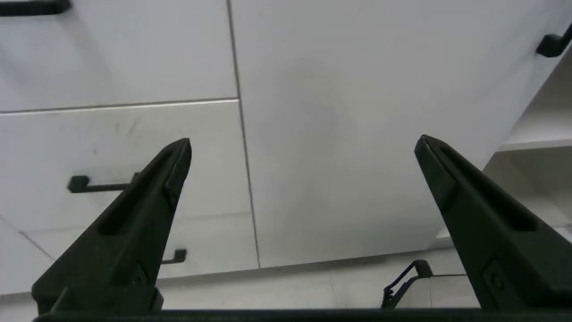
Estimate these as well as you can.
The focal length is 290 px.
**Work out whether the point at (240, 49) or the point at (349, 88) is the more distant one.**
the point at (349, 88)

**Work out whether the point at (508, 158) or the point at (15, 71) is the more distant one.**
the point at (508, 158)

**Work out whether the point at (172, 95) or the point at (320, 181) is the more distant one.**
the point at (320, 181)

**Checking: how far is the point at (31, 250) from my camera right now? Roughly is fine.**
50 cm

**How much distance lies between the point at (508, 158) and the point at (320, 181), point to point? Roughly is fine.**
67 cm

